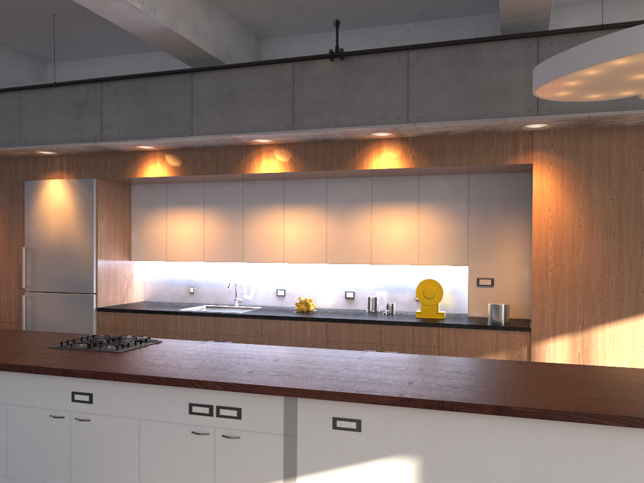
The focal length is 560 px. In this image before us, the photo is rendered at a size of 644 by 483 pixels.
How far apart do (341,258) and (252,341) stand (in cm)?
123

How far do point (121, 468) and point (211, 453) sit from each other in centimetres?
65

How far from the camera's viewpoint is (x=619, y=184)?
4.53m

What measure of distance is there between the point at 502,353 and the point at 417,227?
149 centimetres

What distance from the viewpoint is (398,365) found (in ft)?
11.7

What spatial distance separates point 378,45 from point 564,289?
3.03 m

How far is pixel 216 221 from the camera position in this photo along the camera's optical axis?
622cm

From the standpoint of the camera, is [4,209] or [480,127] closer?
[480,127]

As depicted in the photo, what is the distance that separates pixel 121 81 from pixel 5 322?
3194 mm

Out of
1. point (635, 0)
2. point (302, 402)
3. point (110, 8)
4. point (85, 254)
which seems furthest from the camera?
point (85, 254)

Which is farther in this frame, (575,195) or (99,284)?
(99,284)

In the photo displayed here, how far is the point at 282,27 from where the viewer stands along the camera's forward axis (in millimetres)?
5731

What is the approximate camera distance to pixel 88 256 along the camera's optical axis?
6006 millimetres

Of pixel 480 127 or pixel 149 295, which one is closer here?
pixel 480 127

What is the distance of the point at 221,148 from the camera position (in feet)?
18.3

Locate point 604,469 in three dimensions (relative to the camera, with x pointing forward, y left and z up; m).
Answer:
(2.65, -1.23, -1.03)

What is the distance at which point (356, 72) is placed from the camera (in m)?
4.66

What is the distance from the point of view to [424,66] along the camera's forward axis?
4499 millimetres

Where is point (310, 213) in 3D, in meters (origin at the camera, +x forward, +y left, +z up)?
(5.90, 0.37, 0.43)

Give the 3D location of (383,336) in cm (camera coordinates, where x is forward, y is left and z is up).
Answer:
(512, -35, -76)

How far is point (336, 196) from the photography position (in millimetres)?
5813

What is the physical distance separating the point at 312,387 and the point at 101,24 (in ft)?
15.3

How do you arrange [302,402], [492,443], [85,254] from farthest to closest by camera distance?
[85,254]
[302,402]
[492,443]
